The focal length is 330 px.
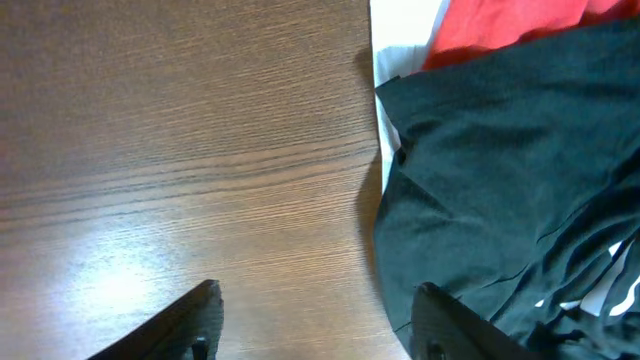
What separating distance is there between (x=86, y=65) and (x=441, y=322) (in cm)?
24.8

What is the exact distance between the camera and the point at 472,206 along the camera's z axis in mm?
205

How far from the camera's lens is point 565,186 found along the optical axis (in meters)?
0.22

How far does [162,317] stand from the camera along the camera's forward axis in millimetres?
69

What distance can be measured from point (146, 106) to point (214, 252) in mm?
126

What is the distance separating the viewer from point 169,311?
0.07m

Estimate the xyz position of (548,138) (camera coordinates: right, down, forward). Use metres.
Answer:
(0.147, -0.026, 0.204)

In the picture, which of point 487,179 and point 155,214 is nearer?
point 487,179

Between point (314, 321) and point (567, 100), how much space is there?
26.4cm

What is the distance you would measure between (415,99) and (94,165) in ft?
0.76

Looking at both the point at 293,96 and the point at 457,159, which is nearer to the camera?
the point at 457,159

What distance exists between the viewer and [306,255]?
0.27m

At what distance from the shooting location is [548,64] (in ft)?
0.61

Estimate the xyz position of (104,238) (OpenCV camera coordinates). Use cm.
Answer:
(-17.7, 5.0, 26.7)

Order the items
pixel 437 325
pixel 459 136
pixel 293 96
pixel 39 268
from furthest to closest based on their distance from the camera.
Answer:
pixel 39 268 → pixel 293 96 → pixel 459 136 → pixel 437 325

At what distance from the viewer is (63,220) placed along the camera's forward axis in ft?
0.85

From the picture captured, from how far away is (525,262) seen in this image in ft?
0.77
